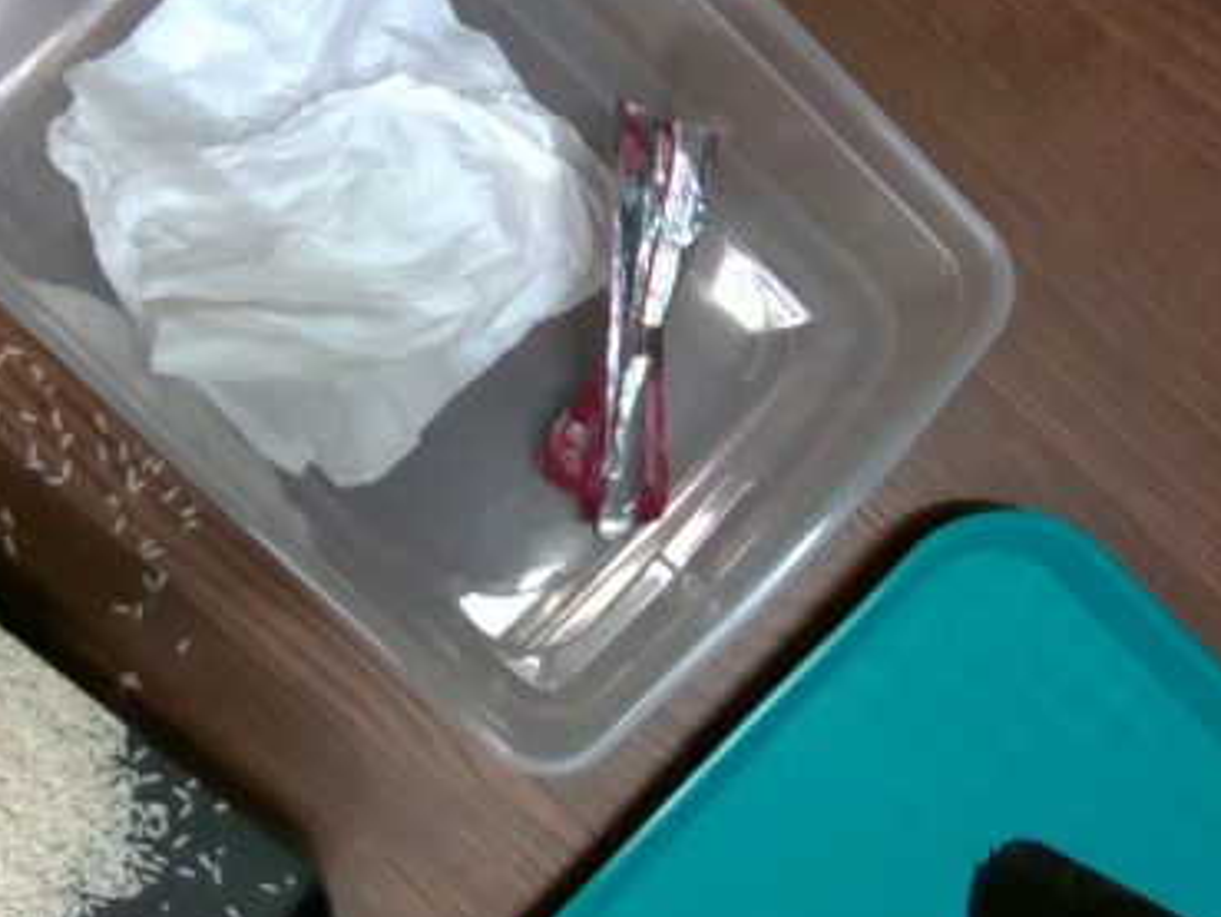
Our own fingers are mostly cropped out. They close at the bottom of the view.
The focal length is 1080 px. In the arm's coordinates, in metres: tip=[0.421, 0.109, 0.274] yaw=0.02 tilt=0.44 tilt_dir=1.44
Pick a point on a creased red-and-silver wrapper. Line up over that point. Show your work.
Creased red-and-silver wrapper: pixel (610, 432)
Spot straight below the gripper: (406, 582)
Error right in the image ≈ 0.061 m
Error up in the image ≈ 0.051 m
Image right, in the arm's axes = (cos(yaw), sin(yaw)) = (cos(0.02), sin(0.02)) = (1.000, 0.020)
Image up, in the arm's axes = (-sin(yaw), cos(yaw)) = (-0.020, 1.000)
Move = error right × image right + error up × image up = 0.061 × (1.000, 0.020) + 0.051 × (-0.020, 1.000) = (0.060, 0.052) m
Target = tip + move = (0.421, 0.109) + (0.060, 0.052) = (0.481, 0.161) m
Length of the move = √(0.060² + 0.052²) = 0.079 m
Already lined up (within 0.02 m)? 0.079 ≥ 0.02, so no
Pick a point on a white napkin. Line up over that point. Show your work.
White napkin: pixel (345, 200)
Spot straight below the gripper: (406, 582)
Error right in the image ≈ -0.021 m
Error up in the image ≈ 0.120 m
Image right, in the arm's axes = (cos(yaw), sin(yaw)) = (cos(0.02), sin(0.02)) = (1.000, 0.020)
Image up, in the arm's axes = (-sin(yaw), cos(yaw)) = (-0.020, 1.000)
Move = error right × image right + error up × image up = -0.021 × (1.000, 0.020) + 0.120 × (-0.020, 1.000) = (-0.023, 0.120) m
Target = tip + move = (0.421, 0.109) + (-0.023, 0.120) = (0.398, 0.229) m
Length of the move = √((-0.023)² + 0.120²) = 0.122 m
Already lined up (within 0.02 m)? 0.122 ≥ 0.02, so no
